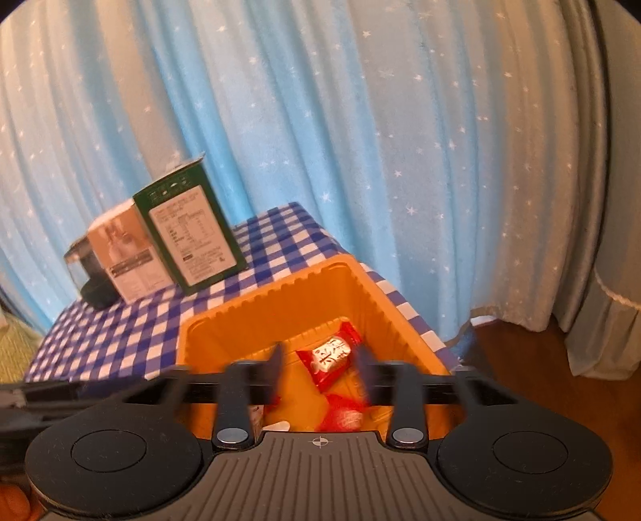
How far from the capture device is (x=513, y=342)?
1.026 metres

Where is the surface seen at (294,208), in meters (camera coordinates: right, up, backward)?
(-0.057, 0.160, -0.685)

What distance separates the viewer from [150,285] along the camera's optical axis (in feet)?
1.766

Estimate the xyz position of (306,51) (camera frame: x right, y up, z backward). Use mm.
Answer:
(-29, 533, -564)

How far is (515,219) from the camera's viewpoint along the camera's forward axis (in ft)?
2.774

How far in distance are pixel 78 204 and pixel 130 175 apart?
0.217m

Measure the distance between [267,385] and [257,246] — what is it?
0.499 meters

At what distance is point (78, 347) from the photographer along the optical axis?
1.501 feet

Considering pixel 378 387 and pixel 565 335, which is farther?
pixel 565 335

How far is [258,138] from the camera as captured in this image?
2.095 feet

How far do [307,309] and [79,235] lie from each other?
92.6cm

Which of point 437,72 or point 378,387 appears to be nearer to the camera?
point 378,387

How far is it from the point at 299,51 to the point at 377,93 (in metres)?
0.217

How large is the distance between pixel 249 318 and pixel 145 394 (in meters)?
0.260

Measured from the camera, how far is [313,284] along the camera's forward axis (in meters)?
0.332

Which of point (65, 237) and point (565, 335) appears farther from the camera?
point (565, 335)

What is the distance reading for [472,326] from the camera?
3.780 feet

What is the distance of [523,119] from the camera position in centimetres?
63.8

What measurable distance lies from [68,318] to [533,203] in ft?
4.662

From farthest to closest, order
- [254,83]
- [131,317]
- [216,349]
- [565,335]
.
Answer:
[565,335]
[254,83]
[131,317]
[216,349]

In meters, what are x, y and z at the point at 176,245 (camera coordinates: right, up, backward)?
(-0.228, 0.052, -0.444)

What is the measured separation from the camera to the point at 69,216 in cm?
72.9

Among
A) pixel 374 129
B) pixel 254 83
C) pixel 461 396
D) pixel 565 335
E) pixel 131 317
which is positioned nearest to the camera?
pixel 461 396
